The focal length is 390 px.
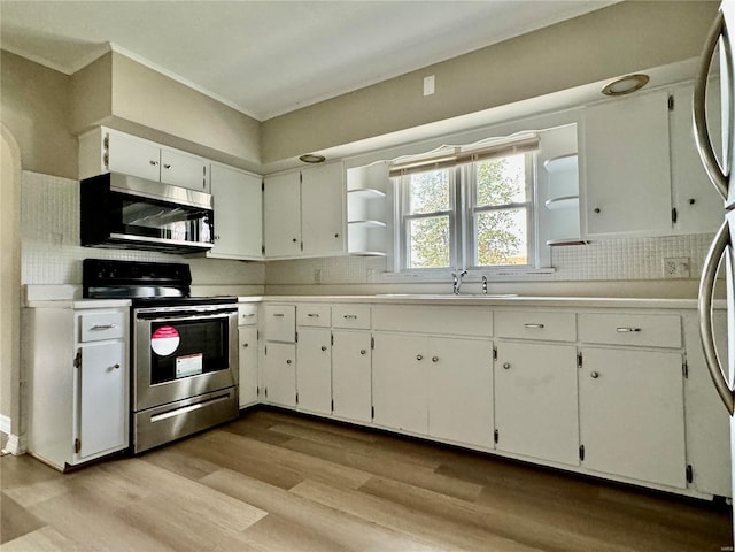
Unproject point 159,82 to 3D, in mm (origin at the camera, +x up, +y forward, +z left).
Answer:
(1379, 2777, 1485)

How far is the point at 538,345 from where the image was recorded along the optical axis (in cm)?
222

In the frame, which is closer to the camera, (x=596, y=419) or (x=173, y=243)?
(x=596, y=419)

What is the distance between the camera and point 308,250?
356cm

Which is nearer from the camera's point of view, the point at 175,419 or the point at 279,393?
the point at 175,419

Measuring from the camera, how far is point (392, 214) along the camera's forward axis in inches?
136

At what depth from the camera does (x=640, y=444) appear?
195 cm

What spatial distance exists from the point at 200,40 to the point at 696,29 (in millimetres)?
2781

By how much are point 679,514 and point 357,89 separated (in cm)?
320

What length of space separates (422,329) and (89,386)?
2.04 meters

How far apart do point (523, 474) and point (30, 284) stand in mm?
3262

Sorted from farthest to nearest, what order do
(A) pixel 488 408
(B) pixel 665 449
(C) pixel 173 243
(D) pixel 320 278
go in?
(D) pixel 320 278
(C) pixel 173 243
(A) pixel 488 408
(B) pixel 665 449

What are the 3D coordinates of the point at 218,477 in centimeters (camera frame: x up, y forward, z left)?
(-111, 215, 82)

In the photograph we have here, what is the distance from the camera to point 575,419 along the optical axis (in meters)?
2.11

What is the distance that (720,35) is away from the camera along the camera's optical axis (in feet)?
3.40

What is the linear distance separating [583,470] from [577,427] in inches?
9.0

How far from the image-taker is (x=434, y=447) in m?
2.56

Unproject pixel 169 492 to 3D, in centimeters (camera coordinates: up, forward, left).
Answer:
(-111, 200, 102)

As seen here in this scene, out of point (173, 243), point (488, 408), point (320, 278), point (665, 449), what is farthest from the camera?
point (320, 278)

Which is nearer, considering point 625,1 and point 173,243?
point 625,1

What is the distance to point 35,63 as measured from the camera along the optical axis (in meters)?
2.67

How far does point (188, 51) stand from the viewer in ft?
8.54

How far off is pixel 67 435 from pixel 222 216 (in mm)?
1943
